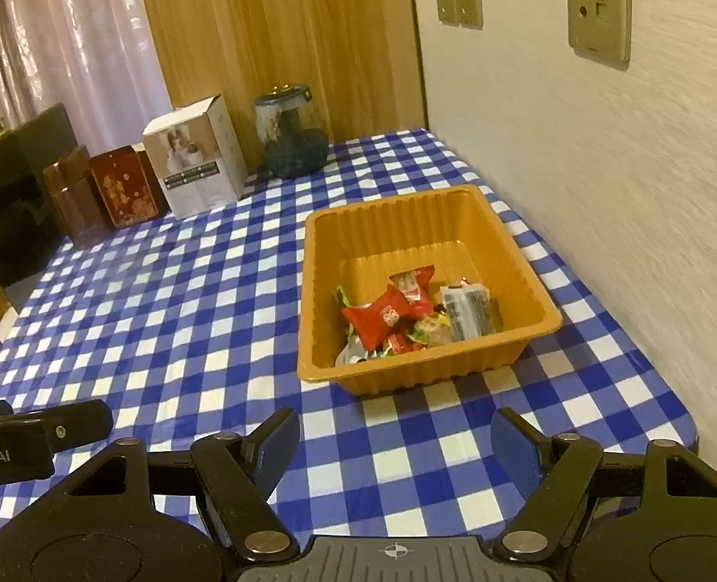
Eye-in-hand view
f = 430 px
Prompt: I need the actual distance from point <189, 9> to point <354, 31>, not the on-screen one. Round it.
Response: Just about 33 cm.

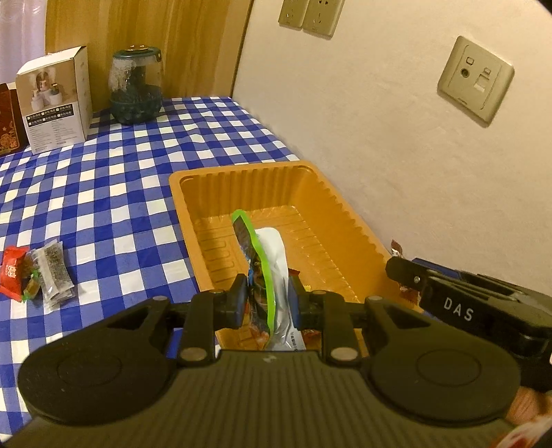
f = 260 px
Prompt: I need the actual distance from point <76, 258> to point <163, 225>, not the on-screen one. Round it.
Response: Just about 13 cm.

